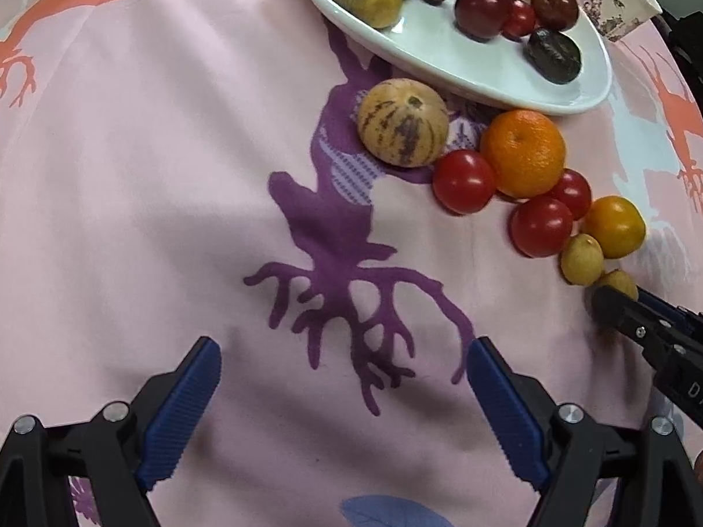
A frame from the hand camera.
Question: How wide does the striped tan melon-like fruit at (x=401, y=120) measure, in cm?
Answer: 4 cm

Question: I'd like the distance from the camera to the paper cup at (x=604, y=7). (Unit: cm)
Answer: 22 cm

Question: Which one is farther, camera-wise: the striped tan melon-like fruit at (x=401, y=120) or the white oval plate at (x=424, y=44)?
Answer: The white oval plate

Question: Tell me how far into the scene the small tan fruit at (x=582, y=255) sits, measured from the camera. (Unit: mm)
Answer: 155 mm

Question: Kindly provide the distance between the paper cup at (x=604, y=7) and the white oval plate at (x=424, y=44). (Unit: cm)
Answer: 24 cm

